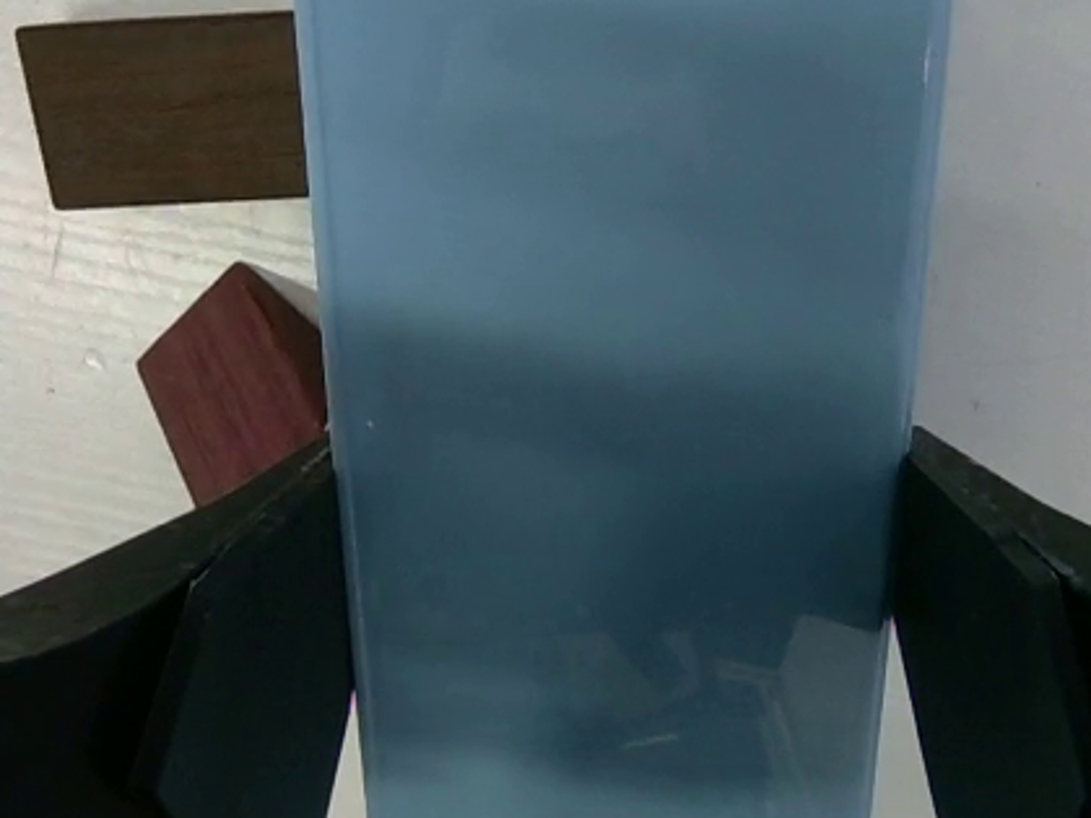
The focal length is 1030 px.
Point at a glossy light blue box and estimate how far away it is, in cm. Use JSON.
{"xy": [622, 19], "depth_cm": 10.4}
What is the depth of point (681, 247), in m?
0.112
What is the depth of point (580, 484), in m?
0.119
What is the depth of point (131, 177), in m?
0.167
